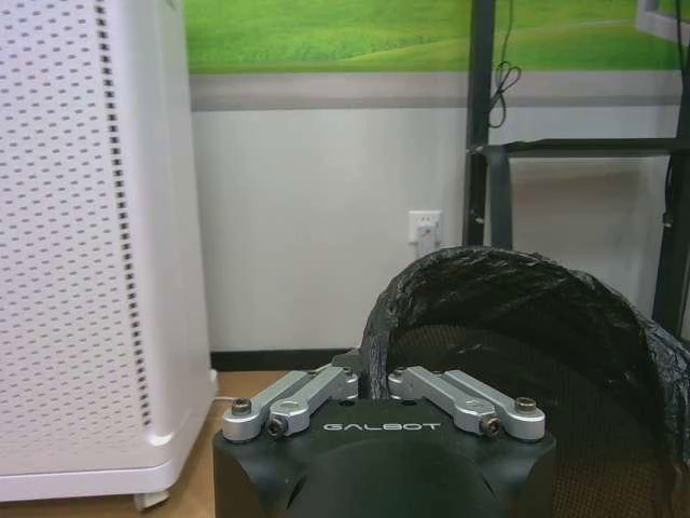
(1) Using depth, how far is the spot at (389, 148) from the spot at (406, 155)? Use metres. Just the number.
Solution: 0.048
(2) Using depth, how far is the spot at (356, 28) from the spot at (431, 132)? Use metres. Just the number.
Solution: 0.302
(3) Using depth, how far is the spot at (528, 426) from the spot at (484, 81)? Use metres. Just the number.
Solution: 0.915
